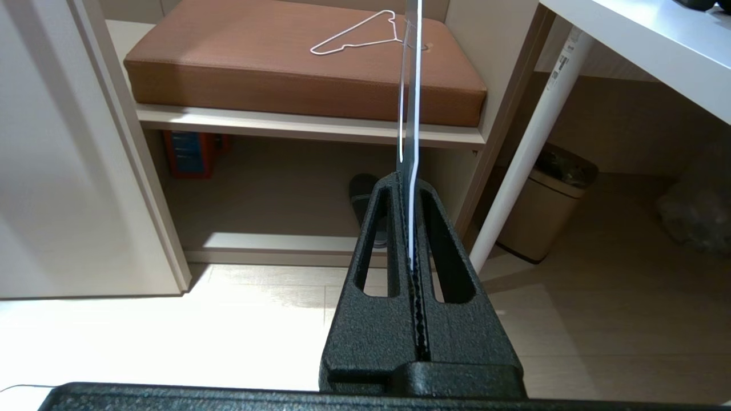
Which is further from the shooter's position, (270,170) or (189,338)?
(270,170)

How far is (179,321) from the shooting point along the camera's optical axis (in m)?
0.85

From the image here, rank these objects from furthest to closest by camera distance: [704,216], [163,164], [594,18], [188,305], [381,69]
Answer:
[704,216] → [163,164] → [188,305] → [381,69] → [594,18]

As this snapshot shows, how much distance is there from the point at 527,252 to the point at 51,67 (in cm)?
115.4

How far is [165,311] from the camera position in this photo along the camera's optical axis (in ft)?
2.84

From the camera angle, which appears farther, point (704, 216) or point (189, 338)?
point (704, 216)

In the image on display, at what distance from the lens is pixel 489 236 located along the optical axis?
820mm

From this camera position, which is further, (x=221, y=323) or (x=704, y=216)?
(x=704, y=216)

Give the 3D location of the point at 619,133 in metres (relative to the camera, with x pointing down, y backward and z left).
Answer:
(-0.286, -1.412, -0.980)

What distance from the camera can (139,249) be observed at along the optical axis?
0.78 metres

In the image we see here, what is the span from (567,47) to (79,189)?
0.86 metres

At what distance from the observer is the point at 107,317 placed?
2.747 ft

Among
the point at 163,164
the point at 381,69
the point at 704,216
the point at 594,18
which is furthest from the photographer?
the point at 704,216

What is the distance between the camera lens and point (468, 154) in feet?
2.80

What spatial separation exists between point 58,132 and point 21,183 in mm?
145

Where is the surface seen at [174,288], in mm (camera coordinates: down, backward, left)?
(195, -874, 458)

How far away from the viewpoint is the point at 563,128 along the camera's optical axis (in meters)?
1.38

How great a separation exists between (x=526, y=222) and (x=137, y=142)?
0.97 m

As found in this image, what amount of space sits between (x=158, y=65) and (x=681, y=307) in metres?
1.47

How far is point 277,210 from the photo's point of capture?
1066 millimetres

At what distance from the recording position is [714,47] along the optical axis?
1.118ft

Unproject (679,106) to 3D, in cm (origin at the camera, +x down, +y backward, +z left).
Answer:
(-37.1, -134.1, -115.7)

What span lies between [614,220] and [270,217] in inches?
46.86
